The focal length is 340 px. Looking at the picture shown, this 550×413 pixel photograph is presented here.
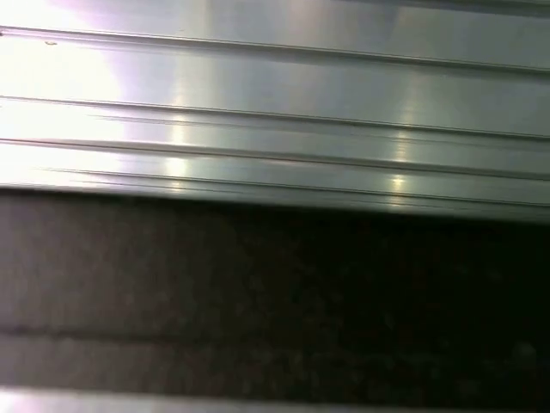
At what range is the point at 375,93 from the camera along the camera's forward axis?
198 mm

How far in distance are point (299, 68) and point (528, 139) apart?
0.146 m

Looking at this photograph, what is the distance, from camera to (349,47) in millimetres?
195

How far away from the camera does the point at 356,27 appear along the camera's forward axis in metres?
0.195

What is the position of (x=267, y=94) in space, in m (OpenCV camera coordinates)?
(-0.004, -0.068, 0.199)

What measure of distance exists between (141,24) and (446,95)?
182 mm

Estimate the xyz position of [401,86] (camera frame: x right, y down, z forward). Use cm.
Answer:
(7.4, -7.3, 19.7)

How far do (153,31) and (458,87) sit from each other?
180 mm

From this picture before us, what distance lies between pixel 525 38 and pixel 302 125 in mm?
137

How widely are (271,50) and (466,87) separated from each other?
116 mm

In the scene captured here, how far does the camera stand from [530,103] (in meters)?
0.198

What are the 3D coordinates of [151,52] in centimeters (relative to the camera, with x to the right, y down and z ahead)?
(-7.2, -9.2, 19.6)

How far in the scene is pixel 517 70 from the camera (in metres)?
0.196

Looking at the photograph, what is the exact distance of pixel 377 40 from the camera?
195 millimetres

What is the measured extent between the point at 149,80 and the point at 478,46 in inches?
7.57

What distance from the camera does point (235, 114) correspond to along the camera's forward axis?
20.2cm

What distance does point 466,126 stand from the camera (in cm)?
20.1

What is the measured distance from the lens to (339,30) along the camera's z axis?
195 mm
